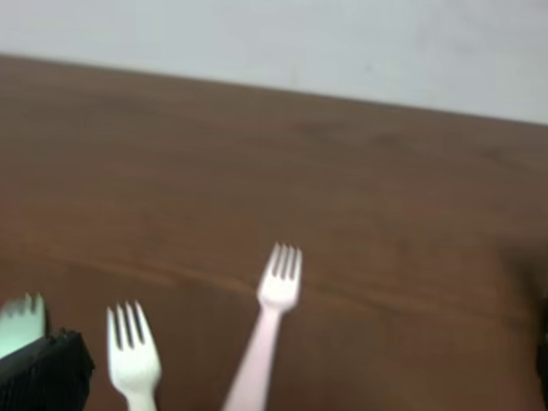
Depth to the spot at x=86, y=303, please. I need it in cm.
32 cm
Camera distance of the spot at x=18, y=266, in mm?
340 mm
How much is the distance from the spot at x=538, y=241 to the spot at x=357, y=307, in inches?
7 in
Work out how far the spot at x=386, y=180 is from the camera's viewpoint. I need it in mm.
453 mm
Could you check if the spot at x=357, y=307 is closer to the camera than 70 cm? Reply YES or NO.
YES
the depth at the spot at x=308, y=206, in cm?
41 cm
